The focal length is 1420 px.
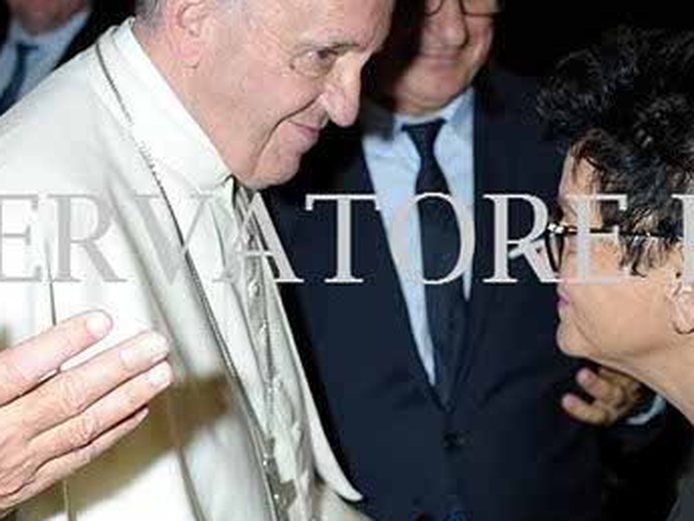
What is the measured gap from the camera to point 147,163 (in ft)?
6.74

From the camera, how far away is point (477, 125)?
2.86 meters

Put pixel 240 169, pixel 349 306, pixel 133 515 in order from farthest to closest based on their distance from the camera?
pixel 349 306 > pixel 240 169 > pixel 133 515

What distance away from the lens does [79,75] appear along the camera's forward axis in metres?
2.07

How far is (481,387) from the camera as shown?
266 cm

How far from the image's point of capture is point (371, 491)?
266 centimetres

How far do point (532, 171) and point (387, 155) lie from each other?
29 cm

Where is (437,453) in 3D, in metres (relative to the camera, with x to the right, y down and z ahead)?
(0.17, 0.36, 2.63)

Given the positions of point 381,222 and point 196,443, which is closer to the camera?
point 196,443

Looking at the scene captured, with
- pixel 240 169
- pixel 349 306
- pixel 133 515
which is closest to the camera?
pixel 133 515

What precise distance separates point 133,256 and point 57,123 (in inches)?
9.1

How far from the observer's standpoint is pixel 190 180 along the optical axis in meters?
2.09

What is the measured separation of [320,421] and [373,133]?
64cm

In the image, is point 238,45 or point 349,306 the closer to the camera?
point 238,45

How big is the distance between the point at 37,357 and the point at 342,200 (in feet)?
4.99

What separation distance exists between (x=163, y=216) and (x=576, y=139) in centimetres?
60

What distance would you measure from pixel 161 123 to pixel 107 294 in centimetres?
32

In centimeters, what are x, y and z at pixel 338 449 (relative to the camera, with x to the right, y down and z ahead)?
(-2, 36, 268)

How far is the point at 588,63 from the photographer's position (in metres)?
1.98

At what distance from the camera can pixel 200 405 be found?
1936 millimetres

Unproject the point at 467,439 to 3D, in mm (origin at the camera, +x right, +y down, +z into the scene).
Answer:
(225, 333, 2643)

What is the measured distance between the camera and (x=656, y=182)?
1.84m
